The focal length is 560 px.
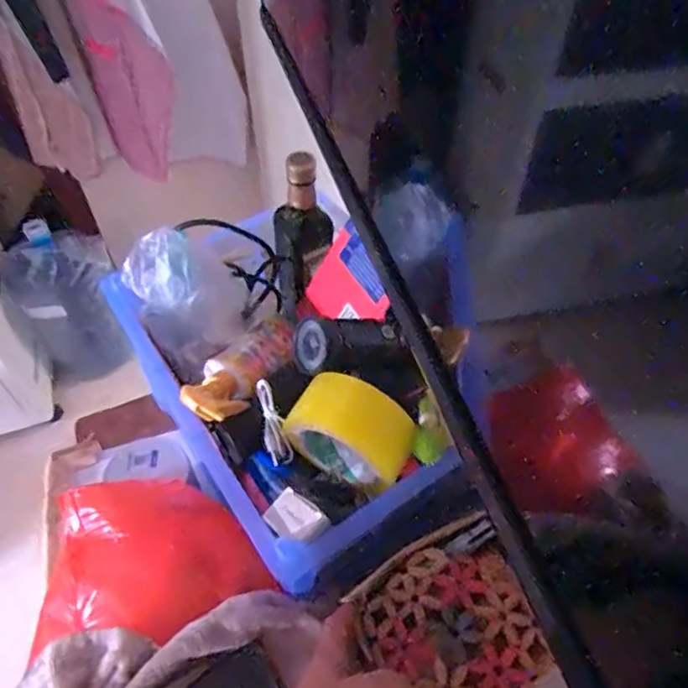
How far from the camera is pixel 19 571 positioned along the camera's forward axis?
137.9 cm

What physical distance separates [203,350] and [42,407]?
1.223 metres

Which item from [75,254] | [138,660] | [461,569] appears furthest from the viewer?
[75,254]

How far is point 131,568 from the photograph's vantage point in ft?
1.643

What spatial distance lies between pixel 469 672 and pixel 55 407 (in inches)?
59.55

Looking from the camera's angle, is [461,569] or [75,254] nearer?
[461,569]

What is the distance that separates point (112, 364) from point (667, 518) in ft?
5.118

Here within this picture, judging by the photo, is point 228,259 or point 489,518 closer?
point 489,518

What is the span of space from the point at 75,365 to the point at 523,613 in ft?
5.155

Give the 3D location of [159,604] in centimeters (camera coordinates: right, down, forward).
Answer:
(-16.4, 23.2, 50.0)

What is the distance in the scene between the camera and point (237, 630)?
0.438 meters

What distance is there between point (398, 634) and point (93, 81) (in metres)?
1.280

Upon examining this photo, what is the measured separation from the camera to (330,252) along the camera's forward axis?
0.626 m

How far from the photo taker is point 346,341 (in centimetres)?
50.4

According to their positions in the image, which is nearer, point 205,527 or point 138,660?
point 138,660

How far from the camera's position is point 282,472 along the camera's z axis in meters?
0.517

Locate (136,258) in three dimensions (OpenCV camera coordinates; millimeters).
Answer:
(-208, -85, 561)

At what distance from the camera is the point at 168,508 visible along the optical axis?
0.515m

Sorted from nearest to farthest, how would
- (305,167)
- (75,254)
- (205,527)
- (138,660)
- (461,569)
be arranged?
(138,660) → (461,569) → (205,527) → (305,167) → (75,254)

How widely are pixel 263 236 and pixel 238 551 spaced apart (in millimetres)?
340

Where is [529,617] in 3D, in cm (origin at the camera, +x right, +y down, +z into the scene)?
(14.1, 20.8, 42.7)

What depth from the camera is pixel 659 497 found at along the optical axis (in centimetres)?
48.0

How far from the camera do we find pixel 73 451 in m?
0.682
